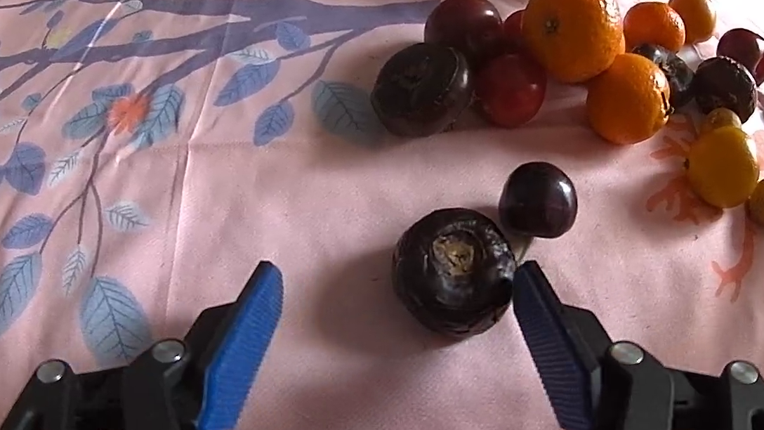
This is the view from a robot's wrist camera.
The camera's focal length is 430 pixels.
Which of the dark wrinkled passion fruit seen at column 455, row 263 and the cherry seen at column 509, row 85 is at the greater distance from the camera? The cherry.
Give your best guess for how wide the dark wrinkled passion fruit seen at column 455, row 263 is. 0.038 m.
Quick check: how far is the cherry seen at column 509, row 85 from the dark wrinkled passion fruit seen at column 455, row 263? 0.084 m.
